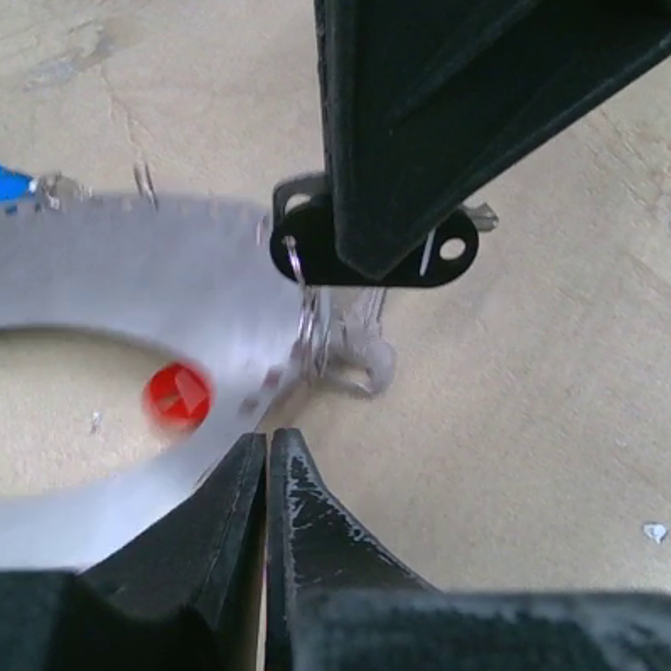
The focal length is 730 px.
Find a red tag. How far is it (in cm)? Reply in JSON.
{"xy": [176, 391], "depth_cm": 20.5}
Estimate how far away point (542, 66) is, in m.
0.132
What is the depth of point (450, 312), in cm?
22.2
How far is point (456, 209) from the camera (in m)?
0.151
